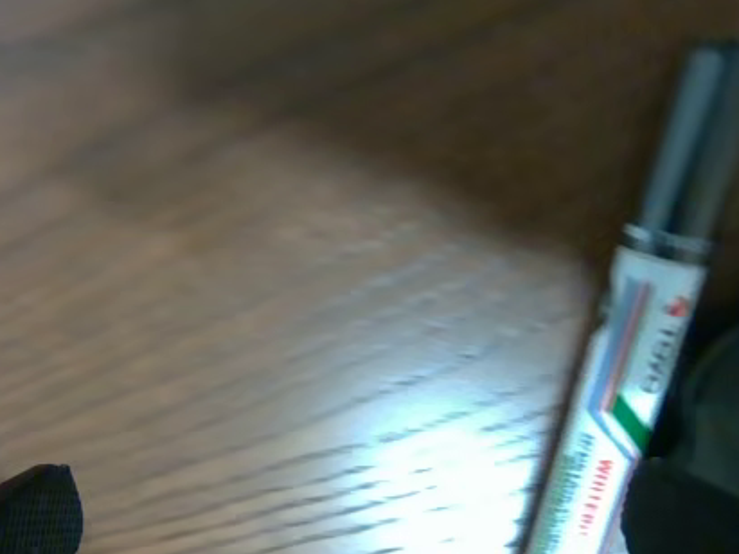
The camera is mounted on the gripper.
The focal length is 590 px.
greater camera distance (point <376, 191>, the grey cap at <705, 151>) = point <376, 191>
